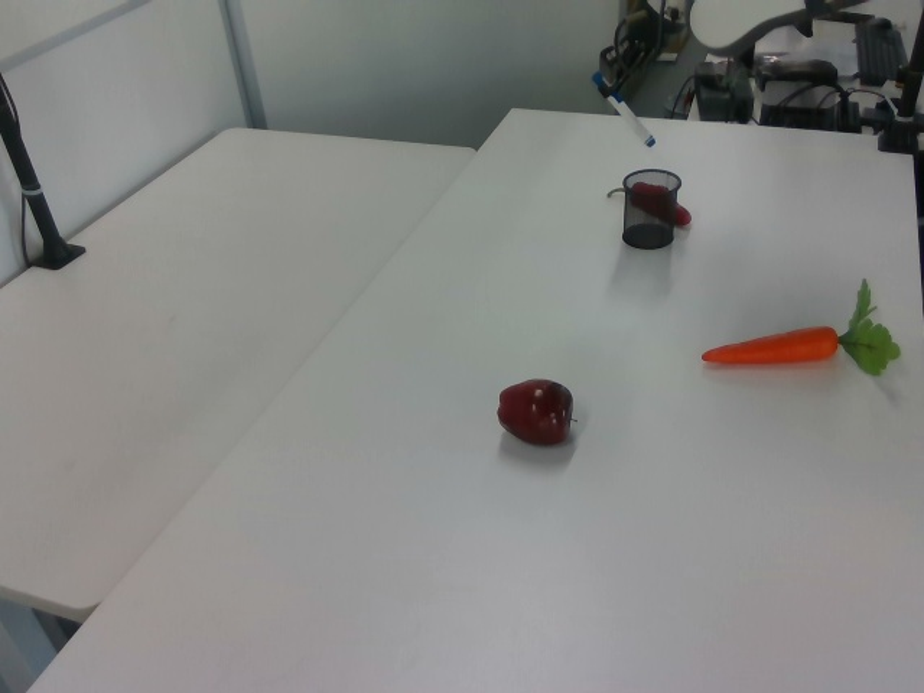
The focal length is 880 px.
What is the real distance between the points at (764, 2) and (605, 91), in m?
0.358
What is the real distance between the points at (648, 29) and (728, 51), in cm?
17.8
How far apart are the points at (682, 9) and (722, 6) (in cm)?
14.7
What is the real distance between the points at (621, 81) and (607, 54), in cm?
10.1
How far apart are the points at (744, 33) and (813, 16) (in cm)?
7.7
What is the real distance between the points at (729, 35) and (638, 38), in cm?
20.8
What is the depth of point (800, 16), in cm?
97.5
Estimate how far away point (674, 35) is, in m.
1.200
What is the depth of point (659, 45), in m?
1.209
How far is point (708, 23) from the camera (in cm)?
102.6
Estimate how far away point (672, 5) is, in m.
1.142
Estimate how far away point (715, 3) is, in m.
1.010
